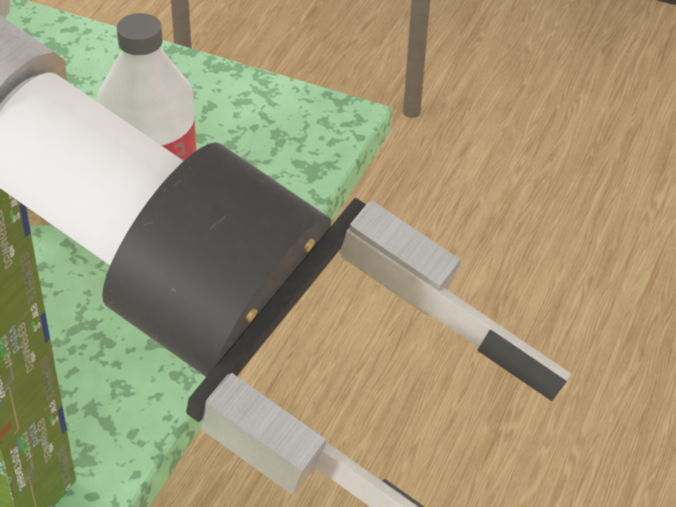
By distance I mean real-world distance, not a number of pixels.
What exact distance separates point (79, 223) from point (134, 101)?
47.9cm

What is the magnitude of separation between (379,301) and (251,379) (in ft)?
0.72

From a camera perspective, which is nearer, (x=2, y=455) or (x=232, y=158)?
(x=232, y=158)

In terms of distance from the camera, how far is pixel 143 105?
94.5 cm

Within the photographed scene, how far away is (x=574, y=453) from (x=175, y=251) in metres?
1.35

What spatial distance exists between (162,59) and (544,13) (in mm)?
1553

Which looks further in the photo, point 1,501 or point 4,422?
point 1,501

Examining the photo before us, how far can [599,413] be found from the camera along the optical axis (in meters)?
1.78

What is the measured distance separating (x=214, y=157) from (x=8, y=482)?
16.57 inches

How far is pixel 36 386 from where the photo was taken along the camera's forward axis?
0.81 metres

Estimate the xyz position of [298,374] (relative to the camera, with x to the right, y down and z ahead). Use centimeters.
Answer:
(-5.2, 15.8, 180.9)

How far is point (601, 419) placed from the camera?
1770mm

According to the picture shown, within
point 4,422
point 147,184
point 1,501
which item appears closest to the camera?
point 147,184

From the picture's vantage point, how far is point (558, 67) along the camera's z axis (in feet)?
7.50

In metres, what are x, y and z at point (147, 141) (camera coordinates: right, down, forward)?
(-0.067, -0.039, 0.485)

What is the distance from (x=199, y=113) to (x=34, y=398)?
41.7 cm

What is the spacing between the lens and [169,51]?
4.041 ft

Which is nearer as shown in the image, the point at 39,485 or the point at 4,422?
the point at 4,422

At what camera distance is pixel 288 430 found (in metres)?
0.45

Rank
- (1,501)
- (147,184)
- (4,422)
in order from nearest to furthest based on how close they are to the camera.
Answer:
(147,184)
(4,422)
(1,501)

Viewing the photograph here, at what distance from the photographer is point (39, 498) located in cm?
86.6

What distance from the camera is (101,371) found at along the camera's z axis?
970mm

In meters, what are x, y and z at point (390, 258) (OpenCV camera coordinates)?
(0.018, 0.002, 0.489)
